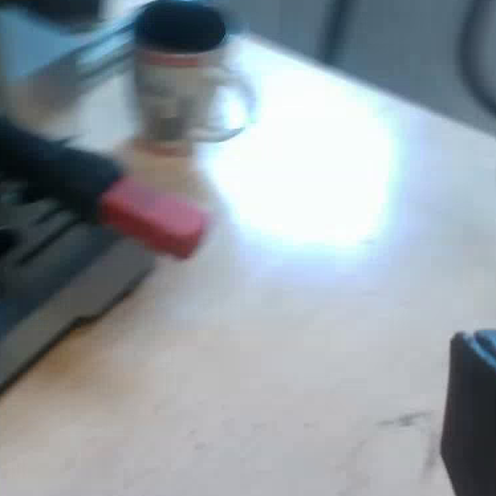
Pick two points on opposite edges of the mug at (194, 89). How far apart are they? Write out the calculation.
Physical size ≈ 10.9 cm
Opposite edges: (180, 0), (202, 141)
Size in the image = √((202 − 180)² + (141 − 0)²) = 143 px
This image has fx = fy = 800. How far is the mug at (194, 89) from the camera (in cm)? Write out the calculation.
Depth = focal length × physical size / size in the image = 800 × 10.9 / 143 = 61.0 cm
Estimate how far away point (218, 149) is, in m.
0.64
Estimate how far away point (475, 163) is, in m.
0.64
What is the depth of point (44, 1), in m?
0.76
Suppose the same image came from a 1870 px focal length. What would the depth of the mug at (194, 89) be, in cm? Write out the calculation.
Depth = focal length × physical size / size in the image = 1870 × 10.9 / 143 = 142.5 cm
